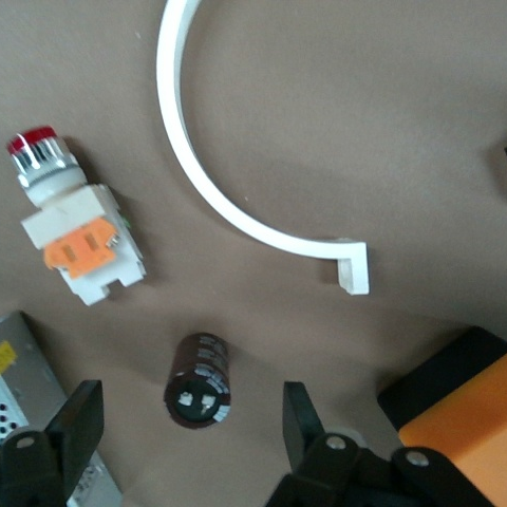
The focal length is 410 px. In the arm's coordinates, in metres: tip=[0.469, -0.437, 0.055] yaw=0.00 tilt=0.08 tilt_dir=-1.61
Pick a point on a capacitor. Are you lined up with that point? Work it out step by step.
Capacitor: pixel (199, 380)
Spot straight below the gripper: (194, 395)
Gap right in the image: about 0.002 m
Gap up in the image: about 0.007 m
Image right, in the arm's axes = (cos(yaw), sin(yaw)) = (cos(0.00), sin(0.00)) = (1.000, 0.000)
Image up, in the arm's axes = (-sin(yaw), cos(yaw)) = (0.000, 1.000)
Move = gap right * image right + gap up * image up = 0.002 * (1.000, 0.000) + 0.007 * (0.000, 1.000) = (0.002, 0.007) m
New position = tip + move = (0.469, -0.437) + (0.002, 0.007) = (0.471, -0.430) m
Length of the move = sqrt(0.002^2 + 0.007^2) = 0.007 m
Lined up (within 0.02 m)? 0.007 < 0.02, so yes
